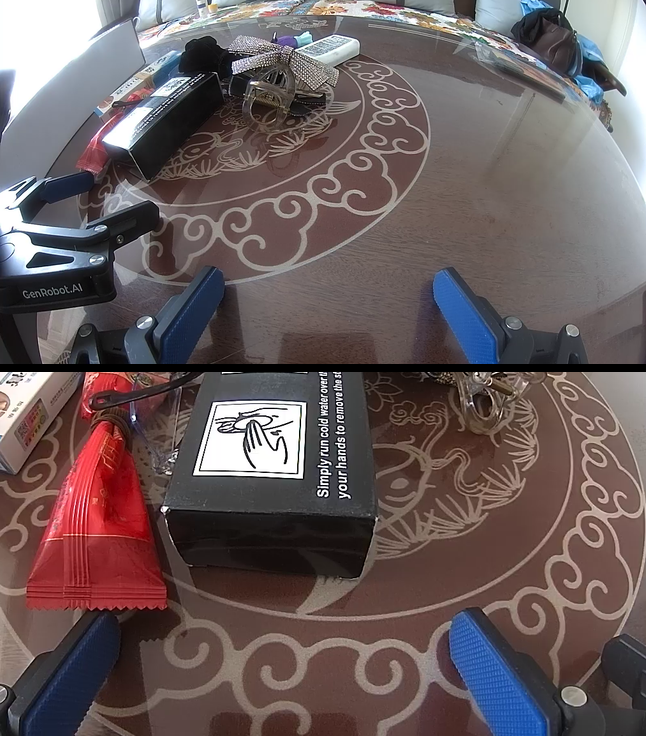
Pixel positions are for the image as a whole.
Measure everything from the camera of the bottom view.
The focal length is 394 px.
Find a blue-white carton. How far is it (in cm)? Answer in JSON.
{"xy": [50, 376], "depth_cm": 15.7}
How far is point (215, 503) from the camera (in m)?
0.101
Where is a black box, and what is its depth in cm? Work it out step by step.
Pixel: (280, 439)
Edge pixels: (183, 437), (372, 451)
Apparent span = √((372 − 183)² + (451 − 437)²) = 190 px
Real span ≈ 5.6 cm
Distance = focal length × real span ÷ apparent span = 394 × 5.6 ÷ 190 = 11.6 cm
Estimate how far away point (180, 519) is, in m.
0.102
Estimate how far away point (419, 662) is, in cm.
10.7
